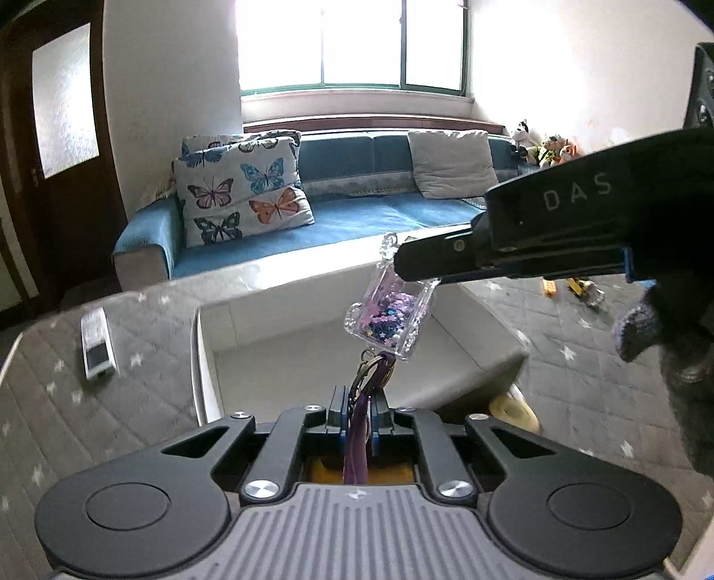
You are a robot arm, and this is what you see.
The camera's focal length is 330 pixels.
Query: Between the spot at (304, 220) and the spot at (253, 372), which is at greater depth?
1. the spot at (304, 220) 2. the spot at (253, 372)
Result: 1
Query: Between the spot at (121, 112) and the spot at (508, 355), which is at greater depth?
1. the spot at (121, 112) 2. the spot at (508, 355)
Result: 1
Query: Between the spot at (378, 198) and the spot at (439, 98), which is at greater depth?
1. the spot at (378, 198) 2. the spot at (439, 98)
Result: 2
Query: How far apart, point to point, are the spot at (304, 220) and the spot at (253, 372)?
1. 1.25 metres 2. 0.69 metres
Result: 1
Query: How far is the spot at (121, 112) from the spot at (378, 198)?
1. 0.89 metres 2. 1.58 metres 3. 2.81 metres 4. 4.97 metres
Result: 2
